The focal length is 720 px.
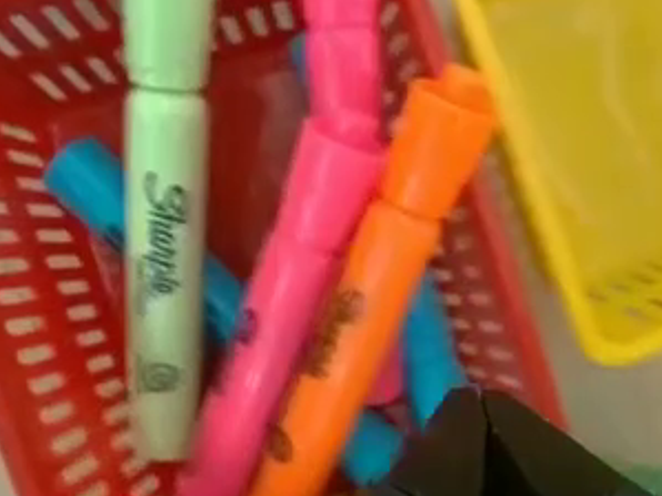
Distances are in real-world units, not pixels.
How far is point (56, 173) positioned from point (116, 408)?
0.195 feet

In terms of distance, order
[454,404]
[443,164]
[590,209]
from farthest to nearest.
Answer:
[590,209], [443,164], [454,404]

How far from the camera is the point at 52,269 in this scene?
18.1cm

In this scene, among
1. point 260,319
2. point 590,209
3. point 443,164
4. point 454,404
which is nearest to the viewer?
point 454,404

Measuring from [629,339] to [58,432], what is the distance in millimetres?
126

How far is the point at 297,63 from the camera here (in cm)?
20.1

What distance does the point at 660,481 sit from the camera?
0.18 meters

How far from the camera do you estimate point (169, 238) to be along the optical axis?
0.556 feet

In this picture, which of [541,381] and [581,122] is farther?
[581,122]

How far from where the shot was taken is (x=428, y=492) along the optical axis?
2.75 inches

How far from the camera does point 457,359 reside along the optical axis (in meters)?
0.19

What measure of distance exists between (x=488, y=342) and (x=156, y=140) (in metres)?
0.09

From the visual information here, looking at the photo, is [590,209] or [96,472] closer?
[96,472]

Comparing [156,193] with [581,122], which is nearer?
[156,193]

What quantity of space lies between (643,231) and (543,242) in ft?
0.23

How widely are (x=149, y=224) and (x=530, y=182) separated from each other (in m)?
0.09

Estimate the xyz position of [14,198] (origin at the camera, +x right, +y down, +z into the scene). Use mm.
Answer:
(-73, -11, 177)

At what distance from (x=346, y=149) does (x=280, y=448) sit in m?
0.07

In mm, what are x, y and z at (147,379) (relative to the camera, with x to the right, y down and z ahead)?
(-43, 32, 175)

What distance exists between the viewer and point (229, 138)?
0.21 m

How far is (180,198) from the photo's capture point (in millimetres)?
168

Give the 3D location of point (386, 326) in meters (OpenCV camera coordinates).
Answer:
(0.012, 0.017, 0.151)

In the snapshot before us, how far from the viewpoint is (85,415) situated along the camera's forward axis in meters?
0.17
